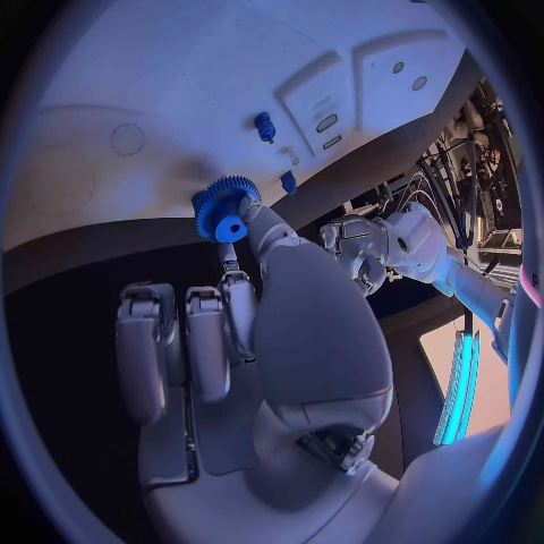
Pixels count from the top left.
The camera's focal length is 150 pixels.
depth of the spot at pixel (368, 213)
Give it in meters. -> I'd say 1.281 meters.
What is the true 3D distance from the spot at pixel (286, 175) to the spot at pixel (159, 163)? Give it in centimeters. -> Best guess: 15.2 centimeters.
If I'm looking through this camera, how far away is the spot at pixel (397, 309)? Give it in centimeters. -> 236.5 centimeters.
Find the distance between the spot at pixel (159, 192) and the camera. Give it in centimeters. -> Somewhere near 11.6 centimeters.
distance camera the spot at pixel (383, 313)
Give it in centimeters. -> Approximately 251.7 centimeters.
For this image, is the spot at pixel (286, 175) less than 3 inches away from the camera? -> No.
